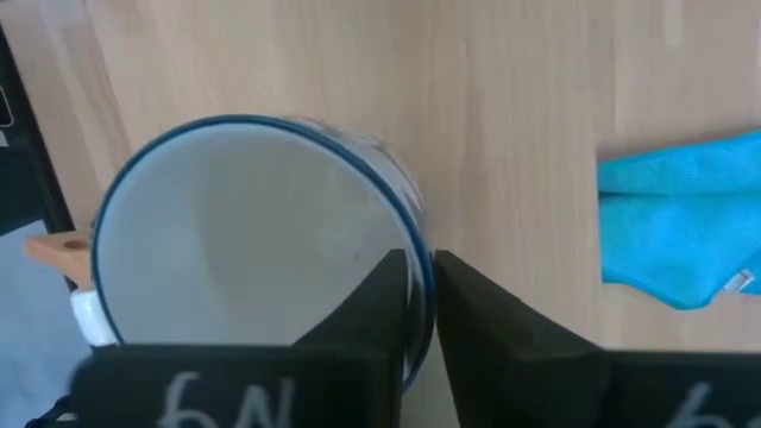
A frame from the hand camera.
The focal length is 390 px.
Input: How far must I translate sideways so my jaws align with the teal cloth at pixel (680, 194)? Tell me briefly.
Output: Probably 21 cm right.
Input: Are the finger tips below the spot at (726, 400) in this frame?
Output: No.
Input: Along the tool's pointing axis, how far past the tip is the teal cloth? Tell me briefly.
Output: 17 cm ahead.
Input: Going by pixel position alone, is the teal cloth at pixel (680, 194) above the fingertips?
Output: Yes.
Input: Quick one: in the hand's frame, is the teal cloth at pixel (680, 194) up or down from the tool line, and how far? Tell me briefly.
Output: It's 3 cm down.
